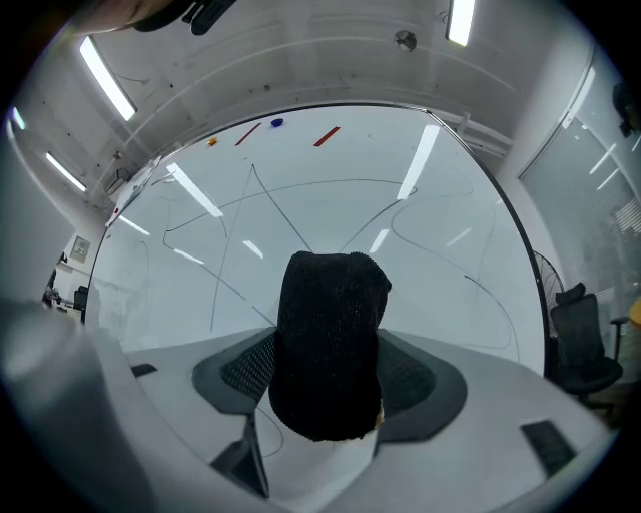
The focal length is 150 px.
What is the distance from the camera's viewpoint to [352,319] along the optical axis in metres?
0.091

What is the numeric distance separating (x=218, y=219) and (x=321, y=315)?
0.583 ft

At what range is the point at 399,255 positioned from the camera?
0.437ft

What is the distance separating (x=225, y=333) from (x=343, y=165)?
23.9 centimetres

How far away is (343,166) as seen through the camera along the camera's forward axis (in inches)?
7.36

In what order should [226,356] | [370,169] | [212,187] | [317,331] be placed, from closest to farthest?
[226,356], [317,331], [370,169], [212,187]

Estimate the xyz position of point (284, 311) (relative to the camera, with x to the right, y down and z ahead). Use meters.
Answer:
(-0.026, 0.038, 0.098)

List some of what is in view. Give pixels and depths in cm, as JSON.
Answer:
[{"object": "black-felted white block eraser", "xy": [330, 351], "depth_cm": 8.5}]

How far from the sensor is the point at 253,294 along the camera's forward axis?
0.132 meters

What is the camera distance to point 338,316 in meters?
0.092

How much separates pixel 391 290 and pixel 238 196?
8.46 inches

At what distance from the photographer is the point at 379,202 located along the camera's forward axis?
158mm

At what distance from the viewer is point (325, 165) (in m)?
0.190

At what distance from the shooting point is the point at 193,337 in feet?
0.390

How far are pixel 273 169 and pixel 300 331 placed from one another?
21.3 cm

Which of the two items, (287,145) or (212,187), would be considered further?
(287,145)

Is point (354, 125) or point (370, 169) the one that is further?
point (354, 125)

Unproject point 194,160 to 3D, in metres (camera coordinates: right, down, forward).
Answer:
(-0.307, -0.228, 0.263)
